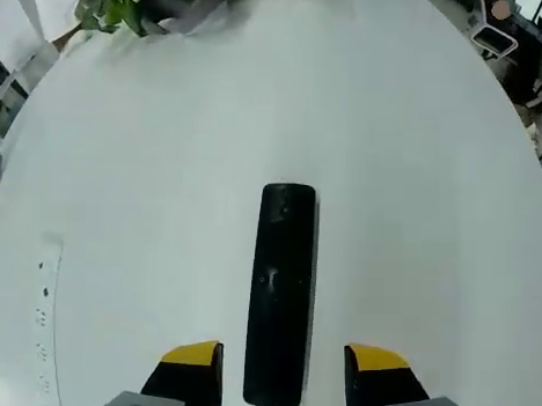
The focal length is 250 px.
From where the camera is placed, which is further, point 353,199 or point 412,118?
point 412,118

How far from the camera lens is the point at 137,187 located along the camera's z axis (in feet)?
0.67

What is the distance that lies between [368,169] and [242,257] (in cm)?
12.1

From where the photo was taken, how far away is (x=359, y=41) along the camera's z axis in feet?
0.88

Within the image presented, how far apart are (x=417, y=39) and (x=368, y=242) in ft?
1.15

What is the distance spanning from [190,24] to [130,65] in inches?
4.61

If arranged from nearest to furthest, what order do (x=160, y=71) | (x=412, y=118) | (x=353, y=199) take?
1. (x=353, y=199)
2. (x=412, y=118)
3. (x=160, y=71)

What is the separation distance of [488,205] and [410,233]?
10.0 centimetres

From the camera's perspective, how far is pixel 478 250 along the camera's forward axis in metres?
0.15

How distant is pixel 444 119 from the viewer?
0.669 feet

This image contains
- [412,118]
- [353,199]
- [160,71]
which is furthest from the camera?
[160,71]

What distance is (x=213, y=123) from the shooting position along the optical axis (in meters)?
0.22

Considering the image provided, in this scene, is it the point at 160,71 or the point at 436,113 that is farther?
the point at 160,71

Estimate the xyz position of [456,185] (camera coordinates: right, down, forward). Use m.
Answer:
(0.166, -0.019, 0.174)

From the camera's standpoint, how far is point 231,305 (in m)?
0.16

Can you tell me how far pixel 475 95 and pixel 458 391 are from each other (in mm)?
346

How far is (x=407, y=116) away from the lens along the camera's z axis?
0.21 m

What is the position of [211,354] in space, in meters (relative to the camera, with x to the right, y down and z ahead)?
(-0.025, 0.061, 0.084)

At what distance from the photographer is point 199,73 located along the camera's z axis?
262 millimetres

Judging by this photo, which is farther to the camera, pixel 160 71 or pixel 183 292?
pixel 160 71

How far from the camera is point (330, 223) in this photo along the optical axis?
0.17m

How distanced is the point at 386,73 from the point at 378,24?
6.06 inches

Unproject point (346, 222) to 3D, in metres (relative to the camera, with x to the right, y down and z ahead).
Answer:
(0.055, 0.014, 0.172)
